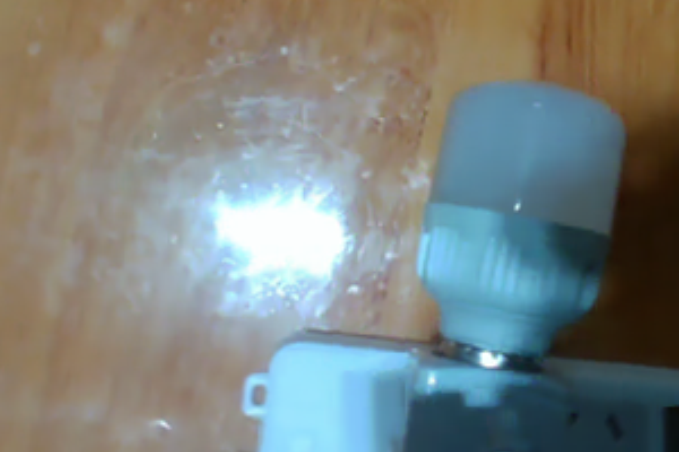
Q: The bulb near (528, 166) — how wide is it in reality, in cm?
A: It's about 4.6 cm across.
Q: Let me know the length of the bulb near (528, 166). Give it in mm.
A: 72 mm.
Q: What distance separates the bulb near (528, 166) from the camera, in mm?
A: Estimated at 251 mm.
